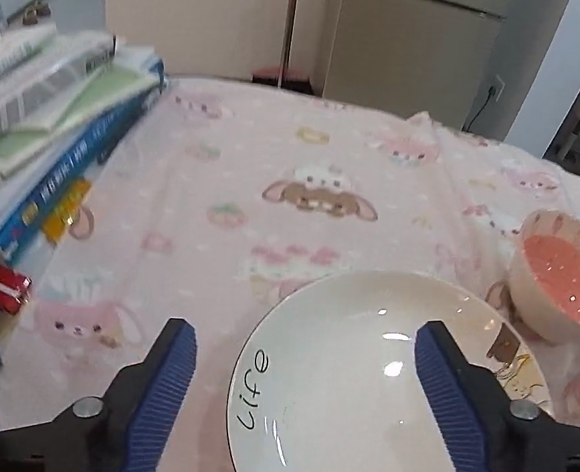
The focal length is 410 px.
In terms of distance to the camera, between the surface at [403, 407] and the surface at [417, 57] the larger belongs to the surface at [417, 57].
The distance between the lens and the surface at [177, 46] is 1576 mm.
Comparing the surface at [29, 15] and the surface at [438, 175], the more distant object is the surface at [29, 15].
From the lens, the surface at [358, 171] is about 382 mm away.
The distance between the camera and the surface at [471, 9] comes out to 983 mm.
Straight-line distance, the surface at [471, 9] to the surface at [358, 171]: 966 mm.
